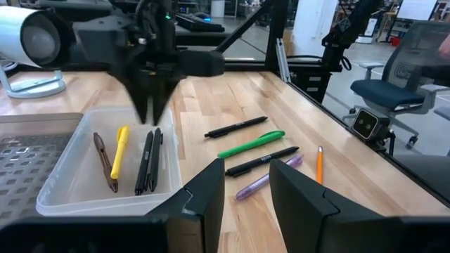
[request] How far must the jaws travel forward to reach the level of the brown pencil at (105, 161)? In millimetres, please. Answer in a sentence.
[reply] The along-axis distance from the fingertips to the brown pencil at (105, 161) works out to 183 mm.
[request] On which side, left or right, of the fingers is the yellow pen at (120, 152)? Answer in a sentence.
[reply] Relative to the end effector, the yellow pen at (120, 152) falls on the left.
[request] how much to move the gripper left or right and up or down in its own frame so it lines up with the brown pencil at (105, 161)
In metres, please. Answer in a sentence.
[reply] Aligning the claw with the brown pencil at (105, 161) in the gripper's own frame takes 0.180 m to the left and 0.096 m down.
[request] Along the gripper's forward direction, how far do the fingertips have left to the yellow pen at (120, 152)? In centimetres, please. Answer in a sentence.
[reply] For the fingertips to be even with the yellow pen at (120, 152), the arm must advance 19.2 cm.
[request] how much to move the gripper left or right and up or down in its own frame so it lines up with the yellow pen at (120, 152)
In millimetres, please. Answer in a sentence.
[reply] Aligning the claw with the yellow pen at (120, 152) in gripper coordinates takes 161 mm to the left and 85 mm down.
